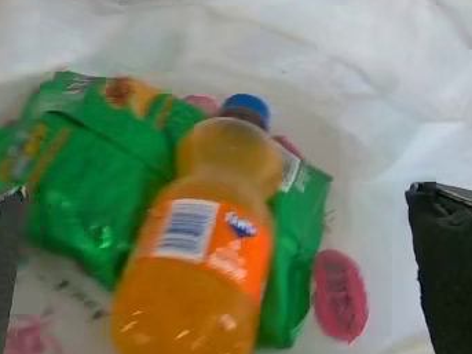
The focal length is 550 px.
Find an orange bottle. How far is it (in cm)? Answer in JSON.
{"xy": [186, 311], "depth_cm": 19.6}
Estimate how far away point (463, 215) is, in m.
0.082
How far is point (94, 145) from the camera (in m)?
0.268
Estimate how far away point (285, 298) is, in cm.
23.0
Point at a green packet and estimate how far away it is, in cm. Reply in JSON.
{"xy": [91, 145], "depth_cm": 26.8}
